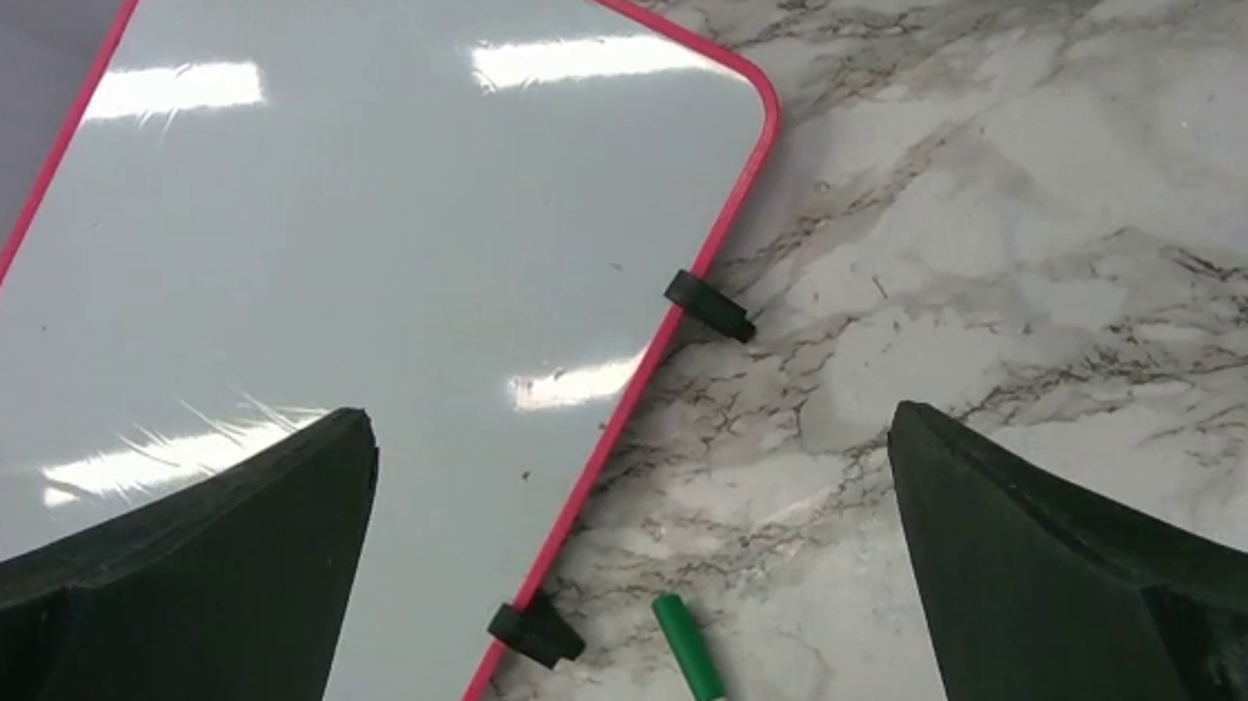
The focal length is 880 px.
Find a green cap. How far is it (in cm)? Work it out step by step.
Pixel: (677, 626)
Edges: (663, 594), (712, 699)
Apparent size = √((712 − 663)² + (699 − 594)²) = 116 px
True size ≈ 4.1 cm
Distance from the camera = focal length × true size / apparent size = 880 × 4.1 / 116 = 31.1 cm
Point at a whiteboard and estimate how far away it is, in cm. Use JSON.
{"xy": [377, 165], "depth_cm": 36.3}
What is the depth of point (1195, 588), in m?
0.071
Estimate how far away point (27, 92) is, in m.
0.786
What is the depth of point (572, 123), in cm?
35.3
